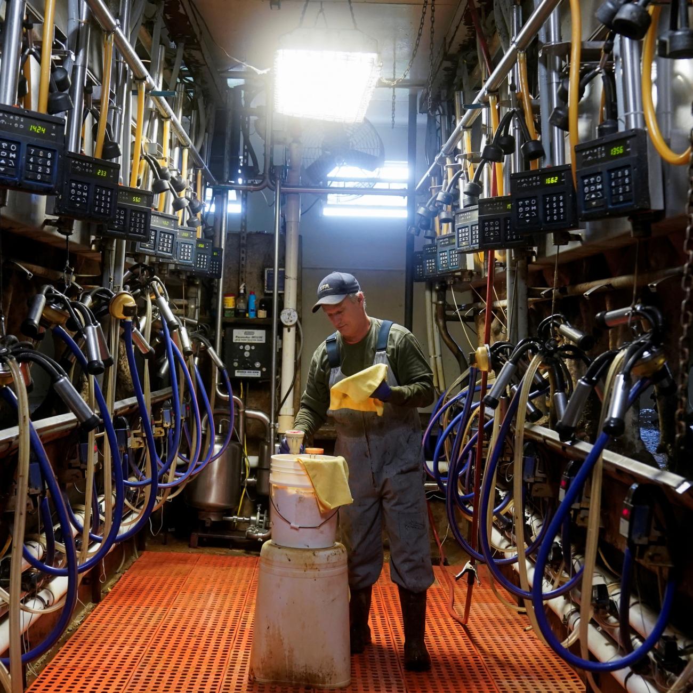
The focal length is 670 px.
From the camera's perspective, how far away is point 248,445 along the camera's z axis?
6078 millimetres

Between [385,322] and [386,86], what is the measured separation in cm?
315

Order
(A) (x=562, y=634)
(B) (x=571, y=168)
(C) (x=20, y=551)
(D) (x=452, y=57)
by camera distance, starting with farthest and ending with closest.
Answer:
(D) (x=452, y=57) > (A) (x=562, y=634) > (B) (x=571, y=168) > (C) (x=20, y=551)

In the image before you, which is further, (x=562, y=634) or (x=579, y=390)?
(x=562, y=634)

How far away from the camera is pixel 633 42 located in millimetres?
2256

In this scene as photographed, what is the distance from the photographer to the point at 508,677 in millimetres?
2762

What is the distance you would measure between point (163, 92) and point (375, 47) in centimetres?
140

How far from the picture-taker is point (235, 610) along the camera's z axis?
138 inches

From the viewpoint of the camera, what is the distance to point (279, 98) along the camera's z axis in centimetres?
419

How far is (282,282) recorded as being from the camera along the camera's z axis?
6074mm

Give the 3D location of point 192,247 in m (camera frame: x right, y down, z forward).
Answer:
(-1.05, -0.68, 4.60)

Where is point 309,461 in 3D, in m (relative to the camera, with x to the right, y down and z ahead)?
(-0.14, 0.43, 2.53)

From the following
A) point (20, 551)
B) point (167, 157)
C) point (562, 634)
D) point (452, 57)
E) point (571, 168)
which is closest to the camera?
point (20, 551)

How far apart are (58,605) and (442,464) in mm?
3174

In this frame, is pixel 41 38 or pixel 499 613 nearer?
pixel 41 38

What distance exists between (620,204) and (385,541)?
12.2 feet

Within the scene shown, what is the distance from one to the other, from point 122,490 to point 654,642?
1.96 metres

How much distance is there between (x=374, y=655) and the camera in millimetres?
2928

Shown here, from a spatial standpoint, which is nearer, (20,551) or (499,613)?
(20,551)

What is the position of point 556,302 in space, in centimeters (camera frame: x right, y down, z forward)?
(113, -24, 361)

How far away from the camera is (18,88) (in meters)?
2.66

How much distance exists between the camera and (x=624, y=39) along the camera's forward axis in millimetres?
2295

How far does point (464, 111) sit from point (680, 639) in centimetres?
397
